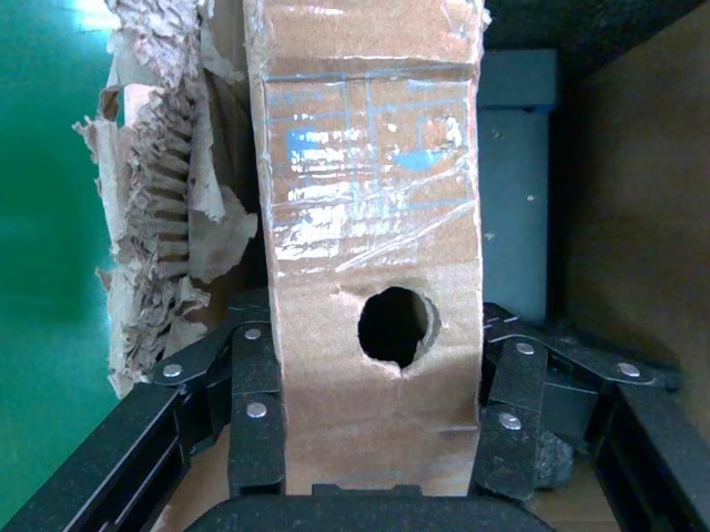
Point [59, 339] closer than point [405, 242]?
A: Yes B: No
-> B
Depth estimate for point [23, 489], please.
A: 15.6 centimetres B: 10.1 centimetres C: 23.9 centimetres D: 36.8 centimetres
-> D
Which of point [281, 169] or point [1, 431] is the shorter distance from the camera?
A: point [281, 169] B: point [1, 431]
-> A
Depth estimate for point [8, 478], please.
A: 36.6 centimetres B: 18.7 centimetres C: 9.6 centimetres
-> A
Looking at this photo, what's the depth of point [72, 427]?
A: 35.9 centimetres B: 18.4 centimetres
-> A
